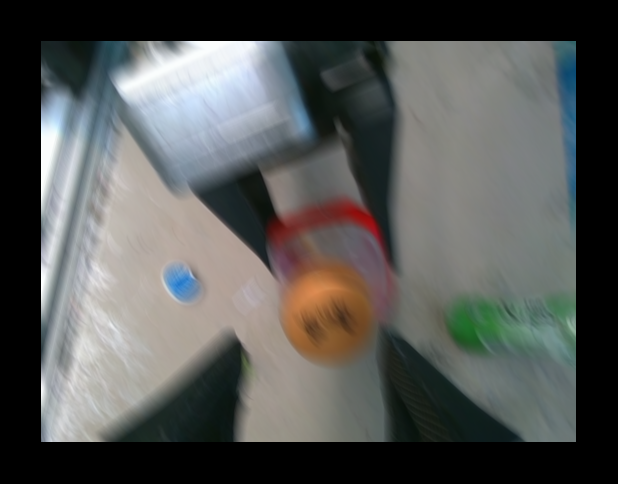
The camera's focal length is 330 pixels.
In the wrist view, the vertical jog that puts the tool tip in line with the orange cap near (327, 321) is 4 mm up.
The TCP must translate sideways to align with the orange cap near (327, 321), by 4 mm right.
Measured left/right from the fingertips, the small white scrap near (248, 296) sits 68 mm left.
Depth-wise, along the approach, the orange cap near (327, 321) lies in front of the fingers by 8 mm.
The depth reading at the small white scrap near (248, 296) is 351 mm.
